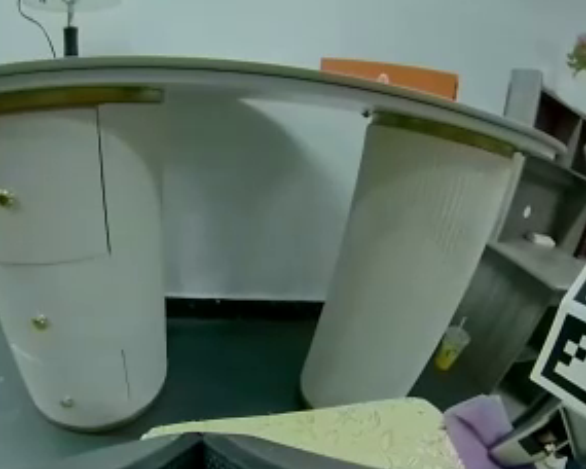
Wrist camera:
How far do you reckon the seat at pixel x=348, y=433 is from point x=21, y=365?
64.0 centimeters.

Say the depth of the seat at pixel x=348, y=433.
28.3 centimeters.

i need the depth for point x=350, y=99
40.2 centimeters.

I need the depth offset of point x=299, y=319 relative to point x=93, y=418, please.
63.8 centimeters.

